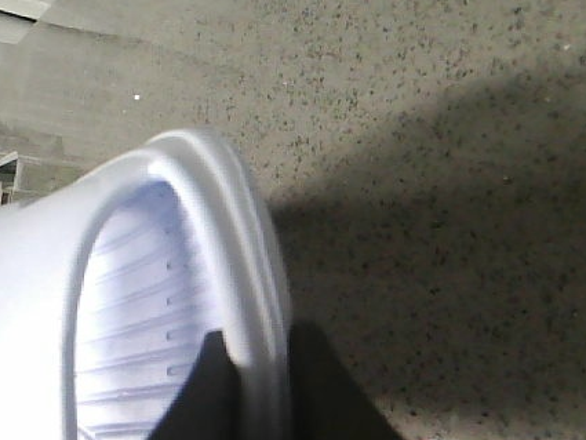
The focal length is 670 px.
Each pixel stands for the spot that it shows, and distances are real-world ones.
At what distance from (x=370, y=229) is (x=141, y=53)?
1.092ft

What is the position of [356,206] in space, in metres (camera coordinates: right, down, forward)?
(0.026, -0.006, 0.281)

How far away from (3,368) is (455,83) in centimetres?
17.9

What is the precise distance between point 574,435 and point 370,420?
13.0 centimetres

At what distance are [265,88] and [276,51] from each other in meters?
0.020

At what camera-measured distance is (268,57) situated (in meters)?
0.360

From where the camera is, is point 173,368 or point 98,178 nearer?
point 98,178

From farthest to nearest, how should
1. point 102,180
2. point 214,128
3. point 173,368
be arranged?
point 214,128 > point 173,368 > point 102,180

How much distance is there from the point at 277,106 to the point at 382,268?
120mm

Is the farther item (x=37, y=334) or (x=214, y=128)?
(x=214, y=128)

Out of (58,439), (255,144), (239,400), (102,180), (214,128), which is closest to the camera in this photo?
(239,400)

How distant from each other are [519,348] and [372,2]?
0.521ft

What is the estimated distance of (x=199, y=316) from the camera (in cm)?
15.5

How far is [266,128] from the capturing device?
35.1 cm

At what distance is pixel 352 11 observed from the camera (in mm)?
301

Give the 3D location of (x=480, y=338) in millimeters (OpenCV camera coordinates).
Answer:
(60, 38, 220)

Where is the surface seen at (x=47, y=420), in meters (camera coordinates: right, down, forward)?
(-0.043, 0.035, 0.118)

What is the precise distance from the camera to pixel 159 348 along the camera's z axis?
164mm

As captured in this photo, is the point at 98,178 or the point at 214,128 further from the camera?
the point at 214,128

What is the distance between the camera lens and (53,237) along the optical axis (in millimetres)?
133

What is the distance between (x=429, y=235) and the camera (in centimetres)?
24.4

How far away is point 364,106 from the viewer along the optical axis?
0.935 ft

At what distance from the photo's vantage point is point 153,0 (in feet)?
1.720
